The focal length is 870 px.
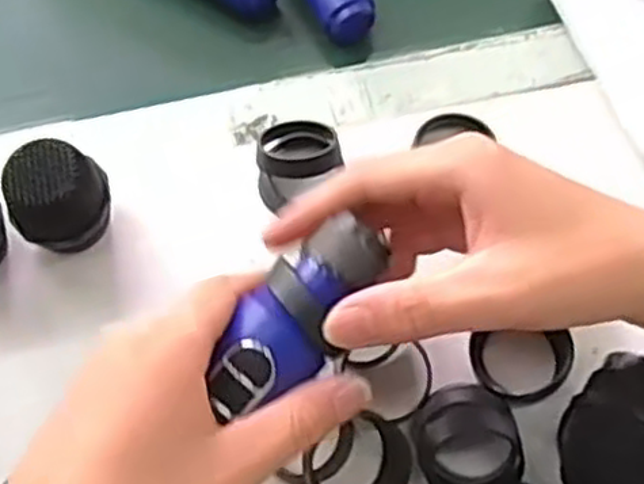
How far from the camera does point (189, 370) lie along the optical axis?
0.291m

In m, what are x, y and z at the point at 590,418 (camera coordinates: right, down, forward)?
(0.108, 0.071, 0.368)

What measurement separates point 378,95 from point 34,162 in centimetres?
19.0

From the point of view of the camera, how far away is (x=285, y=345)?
31.3cm

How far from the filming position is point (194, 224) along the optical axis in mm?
446

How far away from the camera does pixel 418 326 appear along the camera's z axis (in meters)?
0.303

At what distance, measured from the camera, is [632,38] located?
45.5 cm

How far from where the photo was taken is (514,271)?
0.304 metres

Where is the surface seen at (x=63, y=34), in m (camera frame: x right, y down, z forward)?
(-0.162, -0.130, 0.524)

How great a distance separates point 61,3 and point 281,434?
0.348 m

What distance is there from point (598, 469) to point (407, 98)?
21.0 centimetres

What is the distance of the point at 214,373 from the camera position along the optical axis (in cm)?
31.2

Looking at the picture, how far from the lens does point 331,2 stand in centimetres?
47.7

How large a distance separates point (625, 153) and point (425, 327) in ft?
0.681

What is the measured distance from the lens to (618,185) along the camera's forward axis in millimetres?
454

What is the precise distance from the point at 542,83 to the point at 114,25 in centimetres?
26.0

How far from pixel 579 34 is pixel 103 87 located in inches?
10.96

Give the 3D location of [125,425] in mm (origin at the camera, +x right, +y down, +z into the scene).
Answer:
(-63, 58, 278)
